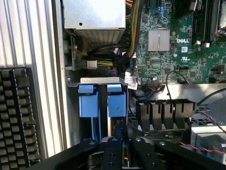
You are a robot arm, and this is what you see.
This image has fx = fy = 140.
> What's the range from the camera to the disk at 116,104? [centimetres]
About 16.5 centimetres.
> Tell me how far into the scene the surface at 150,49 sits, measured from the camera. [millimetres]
283 millimetres, roughly.
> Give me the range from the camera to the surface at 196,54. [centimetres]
Approximately 29.9 centimetres.
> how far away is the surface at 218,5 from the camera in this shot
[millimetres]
About 282 millimetres from the camera.
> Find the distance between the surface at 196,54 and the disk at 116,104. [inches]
Roughly 9.5 inches.
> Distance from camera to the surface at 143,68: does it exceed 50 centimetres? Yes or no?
No
